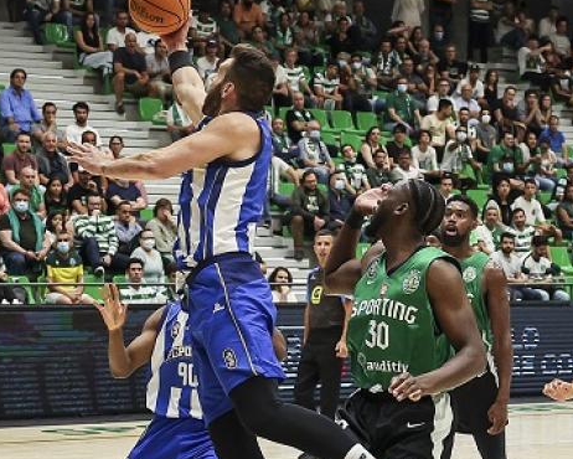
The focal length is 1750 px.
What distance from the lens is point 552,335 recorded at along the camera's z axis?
21.8m

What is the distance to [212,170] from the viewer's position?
675 cm

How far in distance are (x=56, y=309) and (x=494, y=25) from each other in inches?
665

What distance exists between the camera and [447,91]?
2748 centimetres

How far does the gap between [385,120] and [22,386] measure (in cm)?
1014

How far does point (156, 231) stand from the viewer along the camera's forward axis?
19754 millimetres

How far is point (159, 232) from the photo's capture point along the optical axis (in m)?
19.8

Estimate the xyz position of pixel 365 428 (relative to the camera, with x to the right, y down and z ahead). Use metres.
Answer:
(0.29, 0.73, 6.38)

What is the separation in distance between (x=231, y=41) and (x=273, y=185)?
380cm

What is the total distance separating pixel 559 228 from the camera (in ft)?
82.9

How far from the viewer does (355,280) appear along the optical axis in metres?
6.69

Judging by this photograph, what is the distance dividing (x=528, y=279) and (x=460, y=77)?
8.01 m

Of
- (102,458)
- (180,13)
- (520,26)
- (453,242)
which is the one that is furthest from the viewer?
(520,26)

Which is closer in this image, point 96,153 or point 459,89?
point 96,153

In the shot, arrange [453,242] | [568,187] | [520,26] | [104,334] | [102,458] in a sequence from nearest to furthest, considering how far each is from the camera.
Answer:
[453,242] → [102,458] → [104,334] → [568,187] → [520,26]

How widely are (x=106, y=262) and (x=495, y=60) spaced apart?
1482 cm

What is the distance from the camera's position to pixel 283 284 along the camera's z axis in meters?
19.2

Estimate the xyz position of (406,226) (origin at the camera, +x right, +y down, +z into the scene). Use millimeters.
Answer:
(437, -11, 6415)

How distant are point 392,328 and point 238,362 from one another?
621 millimetres

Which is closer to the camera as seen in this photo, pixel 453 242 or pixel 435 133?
pixel 453 242

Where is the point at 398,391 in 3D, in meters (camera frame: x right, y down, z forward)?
(0.39, 0.56, 6.02)

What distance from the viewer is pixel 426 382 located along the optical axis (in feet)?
19.9
